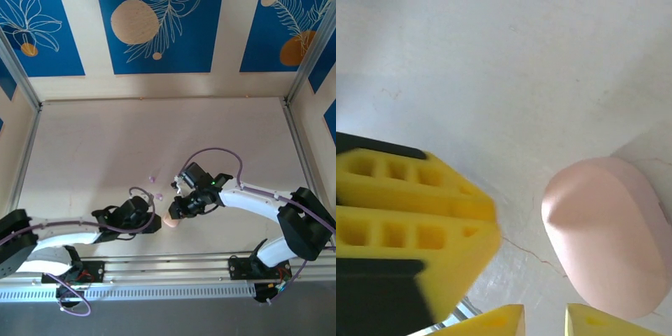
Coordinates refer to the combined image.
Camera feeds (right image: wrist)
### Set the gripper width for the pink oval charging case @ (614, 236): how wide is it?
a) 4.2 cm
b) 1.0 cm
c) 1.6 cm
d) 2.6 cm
a

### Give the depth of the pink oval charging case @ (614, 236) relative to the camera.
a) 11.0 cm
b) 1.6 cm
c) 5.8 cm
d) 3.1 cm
a

